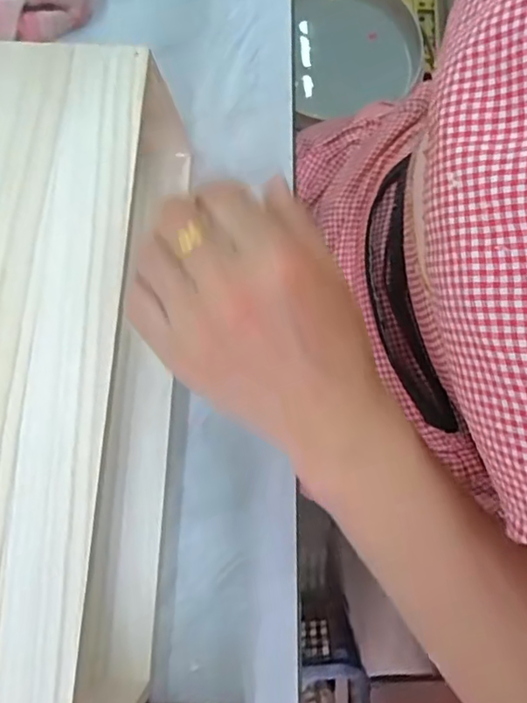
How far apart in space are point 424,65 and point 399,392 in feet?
2.13

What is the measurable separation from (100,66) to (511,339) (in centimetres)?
23.9

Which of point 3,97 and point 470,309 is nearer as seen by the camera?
point 470,309

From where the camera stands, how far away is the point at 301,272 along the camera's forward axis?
0.23 meters

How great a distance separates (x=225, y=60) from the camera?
404mm

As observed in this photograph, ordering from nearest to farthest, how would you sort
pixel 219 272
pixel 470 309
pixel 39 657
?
pixel 470 309 → pixel 219 272 → pixel 39 657

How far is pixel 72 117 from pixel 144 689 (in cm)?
31.2

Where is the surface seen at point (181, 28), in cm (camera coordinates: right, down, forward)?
(-6.2, -25.7, 40.7)

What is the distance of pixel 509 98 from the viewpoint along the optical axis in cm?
16.9

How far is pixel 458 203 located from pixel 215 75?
292mm

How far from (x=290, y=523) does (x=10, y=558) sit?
173 mm

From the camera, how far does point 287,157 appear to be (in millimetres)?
392

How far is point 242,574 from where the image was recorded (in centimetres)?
37.8

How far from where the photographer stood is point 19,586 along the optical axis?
10.26 inches

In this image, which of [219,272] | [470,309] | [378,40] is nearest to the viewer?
[470,309]

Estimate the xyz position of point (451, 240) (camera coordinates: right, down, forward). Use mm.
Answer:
(67, -41, 186)

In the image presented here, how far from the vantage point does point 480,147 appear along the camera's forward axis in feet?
0.57

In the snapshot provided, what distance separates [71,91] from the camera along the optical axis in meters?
0.28

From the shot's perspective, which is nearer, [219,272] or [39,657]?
[219,272]

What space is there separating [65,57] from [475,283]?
23.5cm

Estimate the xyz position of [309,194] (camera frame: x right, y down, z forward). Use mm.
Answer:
(40, -133, 437)

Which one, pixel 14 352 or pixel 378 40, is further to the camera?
pixel 378 40

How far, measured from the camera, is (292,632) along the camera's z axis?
1.221 ft
